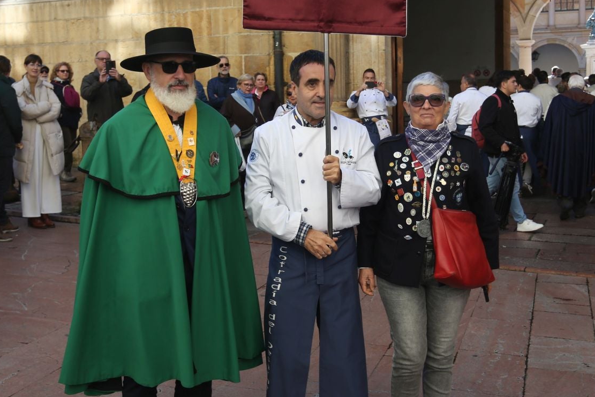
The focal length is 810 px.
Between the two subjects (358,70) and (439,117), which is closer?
(439,117)

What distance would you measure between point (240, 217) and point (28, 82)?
5.95 meters

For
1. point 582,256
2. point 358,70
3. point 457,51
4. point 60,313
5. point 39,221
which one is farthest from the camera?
point 457,51

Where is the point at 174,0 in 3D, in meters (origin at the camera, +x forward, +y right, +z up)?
(11.51, -1.75, 2.83)

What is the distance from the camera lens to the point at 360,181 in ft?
10.6

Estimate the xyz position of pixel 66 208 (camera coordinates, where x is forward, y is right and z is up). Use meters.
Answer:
(9.98, -2.81, -0.11)

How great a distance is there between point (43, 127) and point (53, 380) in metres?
4.65

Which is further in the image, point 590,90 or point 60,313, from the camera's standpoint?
point 590,90

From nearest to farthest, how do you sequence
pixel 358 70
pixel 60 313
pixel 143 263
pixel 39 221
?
pixel 143 263, pixel 60 313, pixel 39 221, pixel 358 70

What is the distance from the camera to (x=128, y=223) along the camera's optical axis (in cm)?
318

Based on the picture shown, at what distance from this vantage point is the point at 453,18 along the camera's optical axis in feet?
60.8

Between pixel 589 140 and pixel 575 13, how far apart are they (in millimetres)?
42817

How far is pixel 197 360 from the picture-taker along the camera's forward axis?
3.22 m

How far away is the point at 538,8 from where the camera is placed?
3420 cm

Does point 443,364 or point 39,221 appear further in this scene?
point 39,221

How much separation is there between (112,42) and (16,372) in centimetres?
809

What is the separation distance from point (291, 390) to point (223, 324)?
41 centimetres

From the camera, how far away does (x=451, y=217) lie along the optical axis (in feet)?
10.8

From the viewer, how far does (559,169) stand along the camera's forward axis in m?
9.10

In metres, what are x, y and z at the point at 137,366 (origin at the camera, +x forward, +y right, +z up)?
(3.14, -0.61, -0.64)

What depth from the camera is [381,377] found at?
4.54 m

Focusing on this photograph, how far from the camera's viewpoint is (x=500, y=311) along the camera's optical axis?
5717 millimetres

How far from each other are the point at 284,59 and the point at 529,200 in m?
3.84
